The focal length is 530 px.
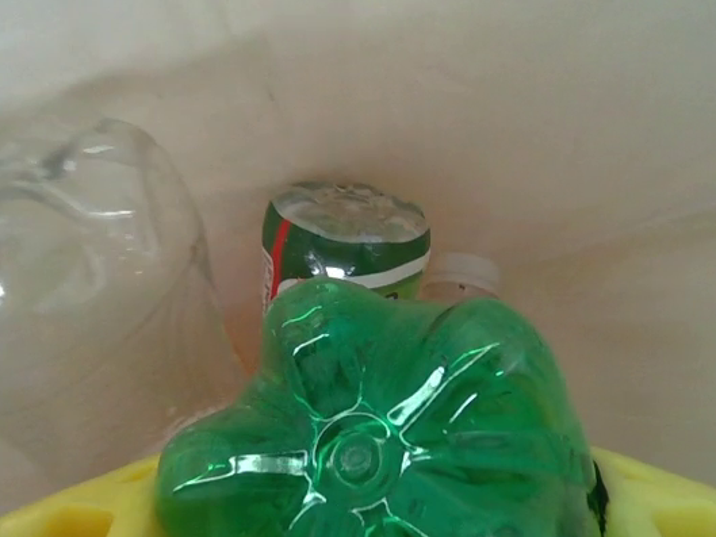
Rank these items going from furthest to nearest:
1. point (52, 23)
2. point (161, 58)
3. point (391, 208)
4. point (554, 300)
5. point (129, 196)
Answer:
point (554, 300), point (391, 208), point (129, 196), point (161, 58), point (52, 23)

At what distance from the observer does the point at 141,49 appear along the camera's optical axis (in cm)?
13.0

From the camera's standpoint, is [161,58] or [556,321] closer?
[161,58]

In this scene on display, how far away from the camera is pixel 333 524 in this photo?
0.216ft

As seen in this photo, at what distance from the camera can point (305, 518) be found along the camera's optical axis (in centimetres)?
6.7

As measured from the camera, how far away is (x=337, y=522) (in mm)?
66

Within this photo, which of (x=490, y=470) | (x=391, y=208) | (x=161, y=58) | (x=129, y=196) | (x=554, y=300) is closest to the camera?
(x=490, y=470)

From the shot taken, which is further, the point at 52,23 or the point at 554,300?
the point at 554,300

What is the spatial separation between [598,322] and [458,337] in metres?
0.252

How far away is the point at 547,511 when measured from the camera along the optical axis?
0.211ft

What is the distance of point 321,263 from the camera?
17.8 centimetres

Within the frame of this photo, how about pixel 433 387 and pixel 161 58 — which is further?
pixel 161 58

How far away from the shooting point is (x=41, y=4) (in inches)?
4.32

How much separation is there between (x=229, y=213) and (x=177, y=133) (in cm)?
4.4

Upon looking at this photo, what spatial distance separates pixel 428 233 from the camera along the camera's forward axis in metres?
0.195

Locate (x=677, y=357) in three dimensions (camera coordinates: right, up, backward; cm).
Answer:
(17.8, -5.0, -28.7)

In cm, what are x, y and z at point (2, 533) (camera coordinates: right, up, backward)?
(-4.4, -3.3, -6.6)

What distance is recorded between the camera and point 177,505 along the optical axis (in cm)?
7.0

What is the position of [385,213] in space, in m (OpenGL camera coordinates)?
(0.010, 0.020, -0.197)

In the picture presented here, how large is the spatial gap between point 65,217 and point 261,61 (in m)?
0.067

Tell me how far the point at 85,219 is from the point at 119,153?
20 mm

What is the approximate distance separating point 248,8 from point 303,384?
0.098 m

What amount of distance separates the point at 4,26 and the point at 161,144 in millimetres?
53
